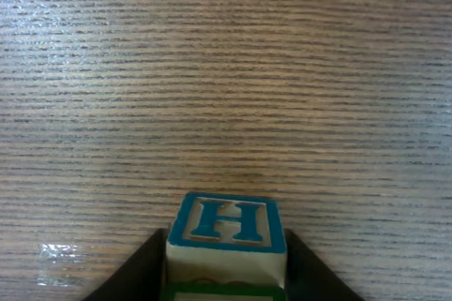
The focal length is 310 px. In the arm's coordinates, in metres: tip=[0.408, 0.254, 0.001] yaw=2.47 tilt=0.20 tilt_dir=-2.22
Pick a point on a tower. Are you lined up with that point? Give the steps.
Tower: pixel (226, 236)
Where the gripper would land: (224, 243)
Offset right in the image ≈ 0.001 m
Offset up in the image ≈ 0.012 m
Image right, in the arm's axes = (cos(yaw), sin(yaw)) = (cos(2.47), sin(2.47)) = (-0.783, 0.622)
Image up, in the arm's axes = (-sin(yaw), cos(yaw)) = (-0.622, -0.783)
Move = offset right * image right + offset up * image up = 0.001 * (-0.783, 0.622) + 0.012 * (-0.622, -0.783) = (-0.008, -0.009) m
Goal = tip + move = (0.408, 0.254) + (-0.008, -0.009) = (0.400, 0.245) m
Distance to move = sqrt((-0.008)^2 + (-0.009)^2) = 0.012 m
Lined up (within 0.02 m)? 0.012 < 0.02, so yes
